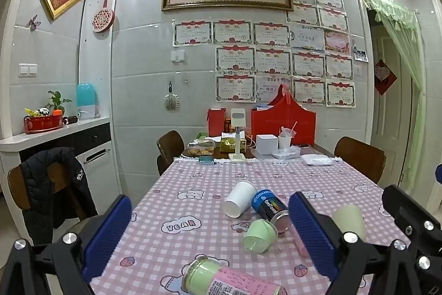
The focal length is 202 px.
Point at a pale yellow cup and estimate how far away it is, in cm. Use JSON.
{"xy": [349, 221], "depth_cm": 29.8}
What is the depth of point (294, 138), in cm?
116.8
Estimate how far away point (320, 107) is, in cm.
129.5
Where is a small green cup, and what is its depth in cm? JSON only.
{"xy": [259, 236], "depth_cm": 33.3}
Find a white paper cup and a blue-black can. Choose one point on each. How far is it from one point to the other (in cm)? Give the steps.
White paper cup: at (239, 199), depth: about 47.1 cm
Blue-black can: at (271, 210), depth: about 40.0 cm
Gap in the image plane: about 6.1 cm
Depth gap = 47.1 - 40.0 = 7.1 cm
Straight-line distance = sqrt(gap in the image plane^2 + depth gap^2) = sqrt(6.1^2 + 7.1^2) = 9.4 cm
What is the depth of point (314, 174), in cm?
71.1
